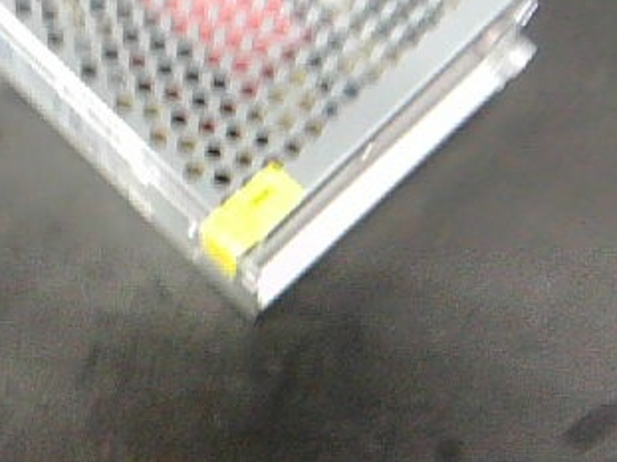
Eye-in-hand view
How far away from the viewer does point 435,266 sit?
A. 5.8 centimeters
B. 9.3 centimeters
C. 24.0 centimeters
D. 15.0 centimeters
C
How far does the camera sit from point 494,431?
A. 22.8 centimeters
B. 106.8 centimeters
C. 49.3 centimeters
A
need distance point 494,431 to point 475,16
A. 9.2 centimeters
B. 5.3 centimeters
A
Tell me the distance from the viewpoint to point 475,16.
A. 42.2 centimeters
B. 11.3 centimeters
C. 21.8 centimeters
C
Estimate the distance between the camera and point 383,125.
A. 21.1 centimeters
B. 12.8 centimeters
A
distance camera point 219,405
A. 47.1 centimeters
B. 98.5 centimeters
C. 22.5 centimeters
D. 10.7 centimeters
C
